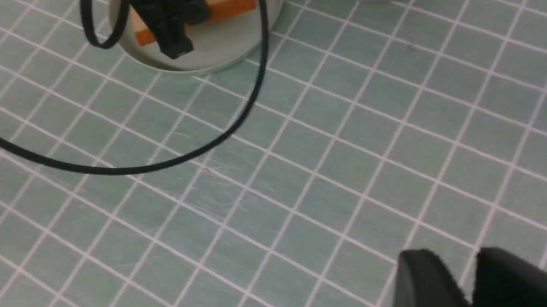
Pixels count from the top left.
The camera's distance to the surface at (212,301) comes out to sixteen inches.
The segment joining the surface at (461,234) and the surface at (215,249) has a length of eight inches.
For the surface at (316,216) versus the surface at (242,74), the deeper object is the surface at (242,74).
